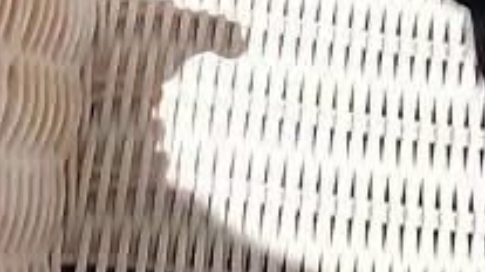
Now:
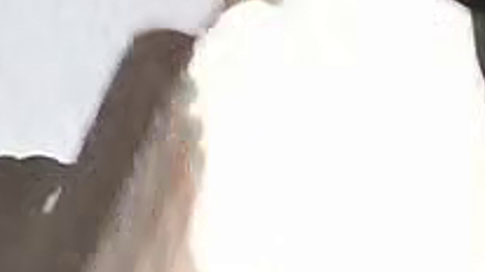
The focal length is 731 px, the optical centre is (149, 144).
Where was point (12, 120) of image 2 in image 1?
out of view
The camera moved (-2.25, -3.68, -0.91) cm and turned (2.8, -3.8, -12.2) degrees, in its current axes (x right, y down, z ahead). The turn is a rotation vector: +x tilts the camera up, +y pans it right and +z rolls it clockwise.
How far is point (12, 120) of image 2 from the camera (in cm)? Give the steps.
Same point in image 1: out of view, so can't triangulate
Estimated depth ≈ 51.9 cm
